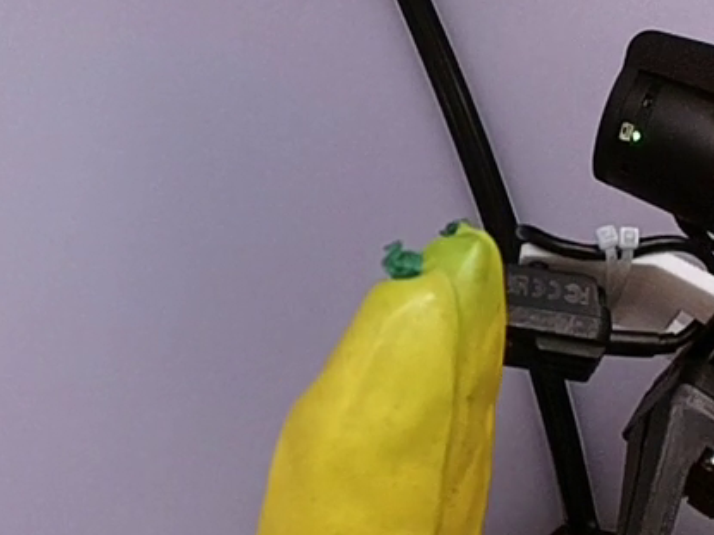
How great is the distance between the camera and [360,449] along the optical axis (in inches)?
2.91

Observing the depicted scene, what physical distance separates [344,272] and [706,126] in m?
0.447

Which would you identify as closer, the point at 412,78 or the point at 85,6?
the point at 85,6

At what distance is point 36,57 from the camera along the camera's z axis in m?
0.469

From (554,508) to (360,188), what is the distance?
488 mm

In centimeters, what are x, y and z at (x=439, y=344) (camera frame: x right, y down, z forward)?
(1.1, 1.0, 7.8)

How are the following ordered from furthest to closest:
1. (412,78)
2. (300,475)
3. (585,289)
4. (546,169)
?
(412,78)
(546,169)
(585,289)
(300,475)

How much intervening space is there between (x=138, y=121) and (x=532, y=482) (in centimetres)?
62.1

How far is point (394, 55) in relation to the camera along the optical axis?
69.5 cm

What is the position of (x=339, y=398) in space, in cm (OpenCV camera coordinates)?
(-0.2, 1.7, 7.8)

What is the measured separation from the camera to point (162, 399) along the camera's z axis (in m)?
0.490

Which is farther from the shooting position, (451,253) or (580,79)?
(580,79)

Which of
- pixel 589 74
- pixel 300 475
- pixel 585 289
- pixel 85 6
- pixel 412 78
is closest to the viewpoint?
pixel 300 475

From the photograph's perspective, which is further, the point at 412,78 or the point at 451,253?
the point at 412,78

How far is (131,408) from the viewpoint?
474mm

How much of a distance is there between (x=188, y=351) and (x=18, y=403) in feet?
0.523

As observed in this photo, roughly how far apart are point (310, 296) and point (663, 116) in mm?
428

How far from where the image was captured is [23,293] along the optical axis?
0.441 metres

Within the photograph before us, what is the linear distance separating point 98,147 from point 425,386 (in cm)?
49.9

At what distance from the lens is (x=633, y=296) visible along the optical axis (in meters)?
0.165

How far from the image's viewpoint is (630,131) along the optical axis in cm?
20.4

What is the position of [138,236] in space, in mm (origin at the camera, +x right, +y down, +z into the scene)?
(-195, -28, 502)

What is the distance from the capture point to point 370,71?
2.195ft
